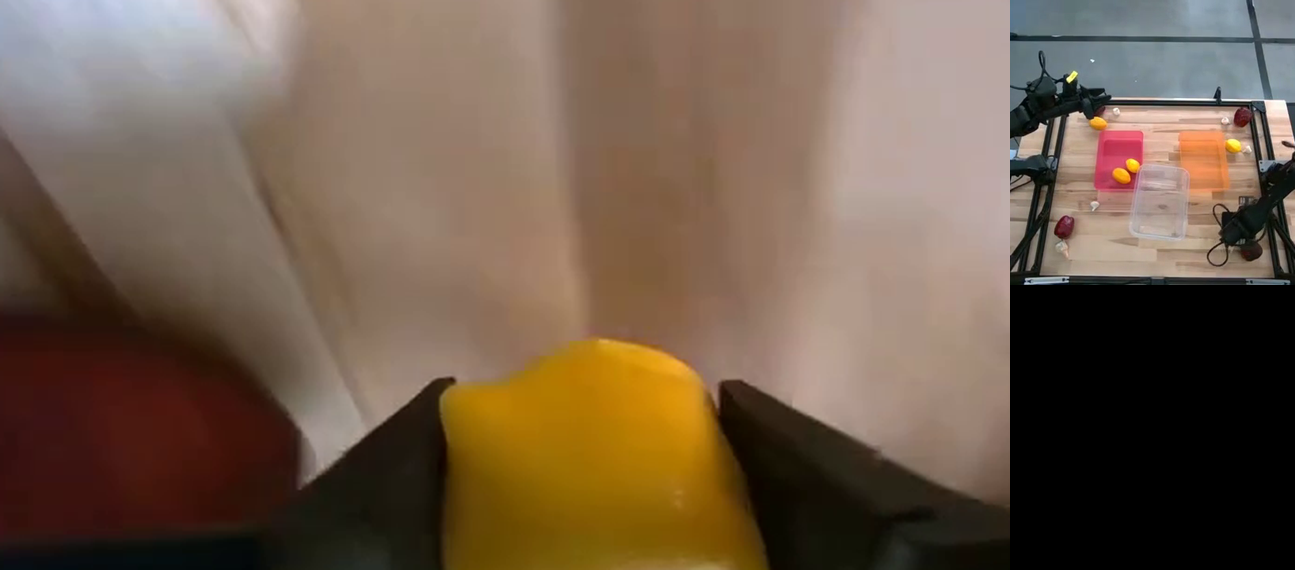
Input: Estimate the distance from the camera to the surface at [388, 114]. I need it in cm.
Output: 10.4 cm from the camera.
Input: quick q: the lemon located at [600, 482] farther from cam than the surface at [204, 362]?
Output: no
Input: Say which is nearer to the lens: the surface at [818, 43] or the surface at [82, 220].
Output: I'd say the surface at [818, 43].
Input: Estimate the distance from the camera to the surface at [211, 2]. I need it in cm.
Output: Depth: 9.5 cm.
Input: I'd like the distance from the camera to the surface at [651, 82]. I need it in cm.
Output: Maybe 9.9 cm.
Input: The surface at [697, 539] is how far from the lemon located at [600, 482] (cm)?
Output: roughly 1.5 cm
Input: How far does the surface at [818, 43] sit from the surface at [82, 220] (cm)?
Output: Looks like 13.4 cm.
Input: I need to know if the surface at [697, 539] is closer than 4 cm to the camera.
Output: no
